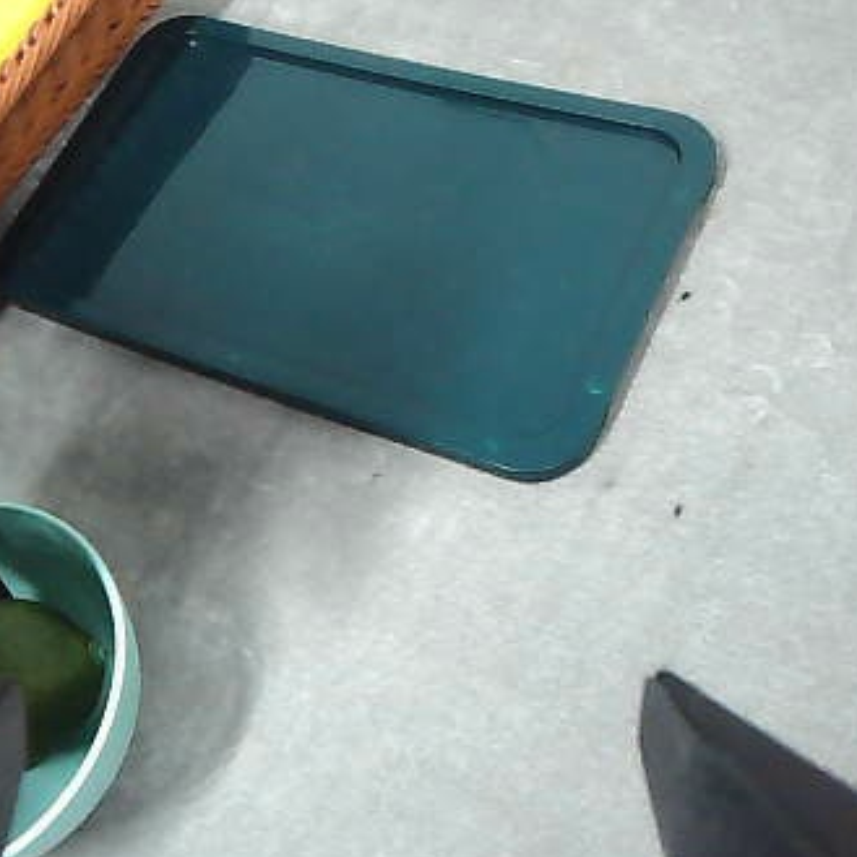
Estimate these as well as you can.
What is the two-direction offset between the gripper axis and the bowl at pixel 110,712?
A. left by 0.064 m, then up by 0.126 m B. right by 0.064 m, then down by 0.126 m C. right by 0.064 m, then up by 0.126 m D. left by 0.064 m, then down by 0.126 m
D
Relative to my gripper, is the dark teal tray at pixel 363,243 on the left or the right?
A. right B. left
A
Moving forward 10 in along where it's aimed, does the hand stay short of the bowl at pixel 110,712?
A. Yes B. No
B
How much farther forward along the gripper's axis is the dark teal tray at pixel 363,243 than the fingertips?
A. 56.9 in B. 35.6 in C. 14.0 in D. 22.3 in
C
